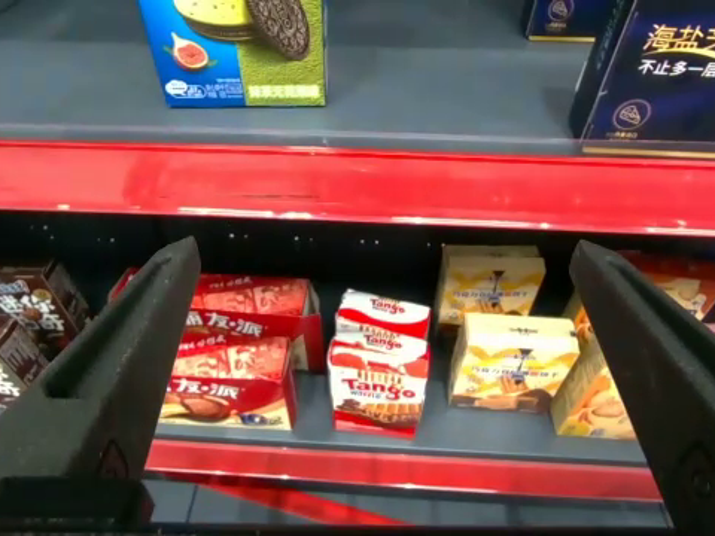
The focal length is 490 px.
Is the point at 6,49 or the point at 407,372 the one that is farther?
the point at 407,372

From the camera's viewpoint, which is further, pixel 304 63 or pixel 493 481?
pixel 493 481

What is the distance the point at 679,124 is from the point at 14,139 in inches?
14.26

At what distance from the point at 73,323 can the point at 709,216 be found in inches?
26.19

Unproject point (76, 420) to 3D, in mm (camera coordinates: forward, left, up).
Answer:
(71, 42, -23)

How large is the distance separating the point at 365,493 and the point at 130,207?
0.517 m

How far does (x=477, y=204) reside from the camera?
0.924 ft

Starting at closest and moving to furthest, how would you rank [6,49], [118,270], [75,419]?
[75,419], [6,49], [118,270]

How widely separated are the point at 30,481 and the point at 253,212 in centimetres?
23.5

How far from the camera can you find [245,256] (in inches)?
30.00

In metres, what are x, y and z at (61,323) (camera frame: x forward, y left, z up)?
(0.601, 0.371, -0.070)

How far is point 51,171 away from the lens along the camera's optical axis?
280 mm

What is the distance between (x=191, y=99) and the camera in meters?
0.284

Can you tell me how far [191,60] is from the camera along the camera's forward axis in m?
0.266

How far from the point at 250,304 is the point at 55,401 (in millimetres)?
522

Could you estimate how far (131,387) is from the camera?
0.086m

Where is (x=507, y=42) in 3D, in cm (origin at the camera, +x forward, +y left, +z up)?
(35.5, -10.9, 16.6)

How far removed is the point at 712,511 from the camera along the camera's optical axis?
0.077 m

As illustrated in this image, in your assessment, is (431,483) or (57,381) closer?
(57,381)

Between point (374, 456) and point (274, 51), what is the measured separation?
1.635 feet

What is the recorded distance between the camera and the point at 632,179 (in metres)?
0.265

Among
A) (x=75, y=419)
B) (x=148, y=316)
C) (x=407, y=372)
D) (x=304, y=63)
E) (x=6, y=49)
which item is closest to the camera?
(x=75, y=419)

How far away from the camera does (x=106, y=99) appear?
307 mm
